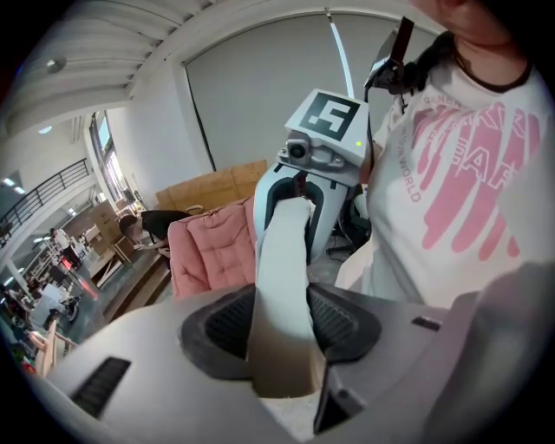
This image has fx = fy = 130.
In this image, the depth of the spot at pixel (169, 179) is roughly 1.56 m.
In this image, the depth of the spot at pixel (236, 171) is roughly 1.28 m.
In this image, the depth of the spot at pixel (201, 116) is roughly 1.16 m.
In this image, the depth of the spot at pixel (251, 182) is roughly 1.31 m.
